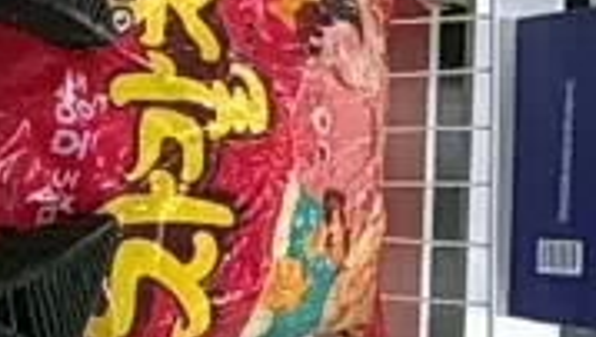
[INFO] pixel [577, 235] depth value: 1079 mm.
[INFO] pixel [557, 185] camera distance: 1109 mm.
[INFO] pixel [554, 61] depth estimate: 1136 mm.
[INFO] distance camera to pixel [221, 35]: 216 mm.
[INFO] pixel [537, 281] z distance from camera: 1105 mm.
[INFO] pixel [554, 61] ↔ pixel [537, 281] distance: 353 mm.
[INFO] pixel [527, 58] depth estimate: 1166 mm.
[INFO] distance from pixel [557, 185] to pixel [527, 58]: 218 mm.
